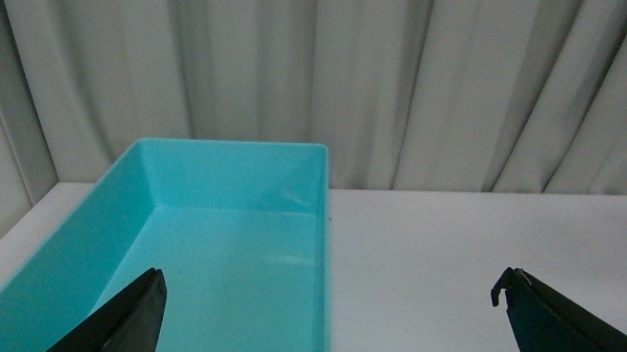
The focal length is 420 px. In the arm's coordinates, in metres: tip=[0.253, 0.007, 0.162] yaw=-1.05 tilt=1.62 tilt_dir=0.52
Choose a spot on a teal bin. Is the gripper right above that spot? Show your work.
Teal bin: at (81, 242)
Going straight down, the gripper lands: below the picture
Offset right in the picture ≈ -0.202 m
Offset up in the picture ≈ 0.247 m
Picture right, in the arm's axes = (cos(yaw), sin(yaw)) = (cos(-1.05), sin(-1.05)) = (0.498, -0.867)
Picture up, in the arm's axes = (-sin(yaw), cos(yaw)) = (0.867, 0.498)
Move = offset right × picture right + offset up × picture up = -0.202 × (0.498, -0.867) + 0.247 × (0.867, 0.498) = (0.114, 0.298) m
Goal = tip + move = (0.253, 0.007) + (0.114, 0.298) = (0.367, 0.305) m
Distance to move = √(0.114² + 0.298²) = 0.319 m
Lined up (within 0.02 m)? 0.319 ≥ 0.02, so no
